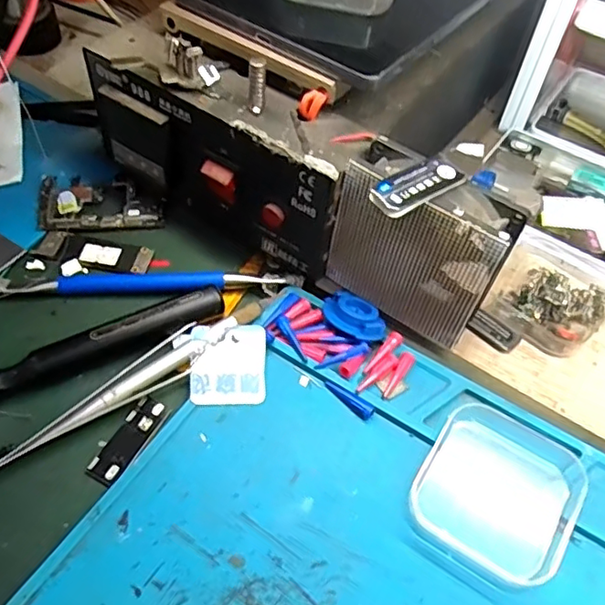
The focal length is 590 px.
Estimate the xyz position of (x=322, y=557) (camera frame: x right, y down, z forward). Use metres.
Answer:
(0.008, 0.106, 0.246)

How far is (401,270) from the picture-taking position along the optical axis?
0.298m

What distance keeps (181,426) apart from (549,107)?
350 millimetres

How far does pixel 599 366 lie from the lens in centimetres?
31.8

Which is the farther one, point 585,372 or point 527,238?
point 527,238

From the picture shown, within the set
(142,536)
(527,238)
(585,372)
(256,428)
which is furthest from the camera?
(527,238)

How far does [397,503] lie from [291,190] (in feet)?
0.499

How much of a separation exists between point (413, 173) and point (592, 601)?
19.2 cm

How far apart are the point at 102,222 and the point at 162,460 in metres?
0.153

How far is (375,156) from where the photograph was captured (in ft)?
0.924

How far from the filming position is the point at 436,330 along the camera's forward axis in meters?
0.308

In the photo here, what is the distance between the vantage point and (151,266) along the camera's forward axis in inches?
13.12

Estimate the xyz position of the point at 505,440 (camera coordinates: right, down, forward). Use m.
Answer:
(0.095, 0.064, 0.278)

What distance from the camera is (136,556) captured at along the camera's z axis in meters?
0.240

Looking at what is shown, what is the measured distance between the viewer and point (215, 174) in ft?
0.994

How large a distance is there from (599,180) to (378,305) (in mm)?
199

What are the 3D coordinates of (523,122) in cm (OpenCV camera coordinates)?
(15.5, -12.6, 41.8)

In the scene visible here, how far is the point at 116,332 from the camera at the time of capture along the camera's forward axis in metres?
0.288

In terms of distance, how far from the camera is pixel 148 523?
0.248 metres

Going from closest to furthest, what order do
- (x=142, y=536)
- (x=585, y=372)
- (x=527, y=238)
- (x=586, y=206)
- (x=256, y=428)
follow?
1. (x=142, y=536)
2. (x=256, y=428)
3. (x=585, y=372)
4. (x=527, y=238)
5. (x=586, y=206)

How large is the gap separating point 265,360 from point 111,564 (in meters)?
0.112

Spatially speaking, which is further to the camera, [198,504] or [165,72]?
[165,72]
